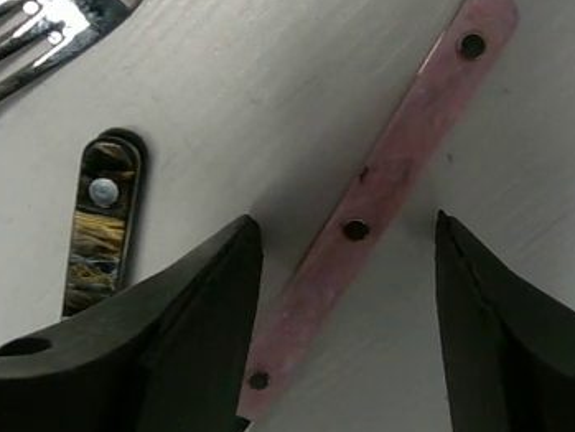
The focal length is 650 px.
Operator: Is it the case that the spot at column 338, row 32 lies farther from the camera than the spot at column 262, row 332?
Robot: No
Operator: Compute the depth of the spot at column 285, row 282 in camera coordinates.
Robot: 6.2 in
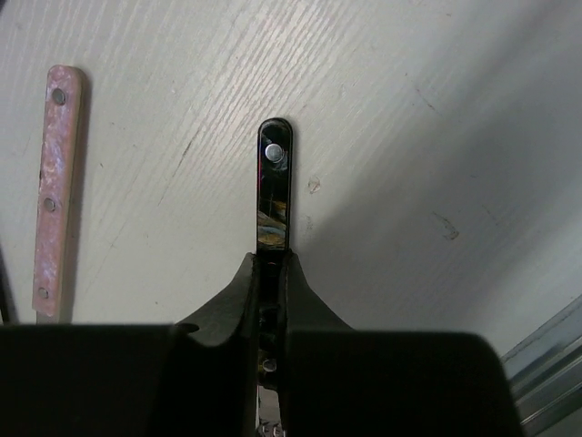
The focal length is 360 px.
Operator: Is it the case that the spot at column 368, row 67 lies farther from the camera than the spot at column 112, row 172?
Robot: No
Operator: Compute the depth of the spot at column 332, row 174 in camera coordinates.
Robot: 5.3 in
